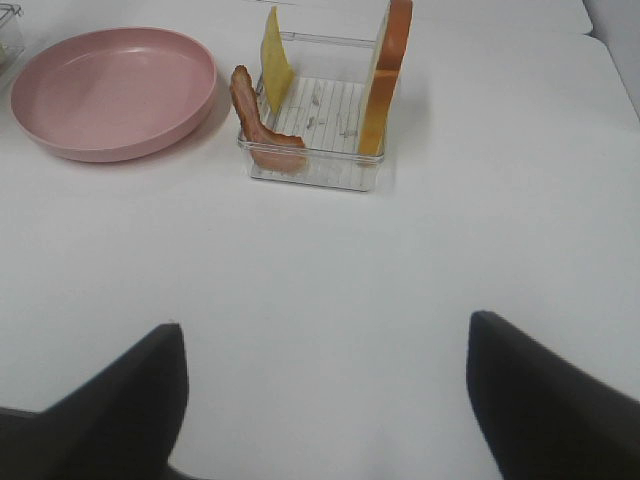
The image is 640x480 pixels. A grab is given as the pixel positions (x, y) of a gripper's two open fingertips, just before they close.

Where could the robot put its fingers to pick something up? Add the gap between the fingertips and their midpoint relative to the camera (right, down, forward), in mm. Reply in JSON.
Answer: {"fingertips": [[292, 185], [317, 143]], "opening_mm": 62, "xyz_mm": [-14, -55, 468]}

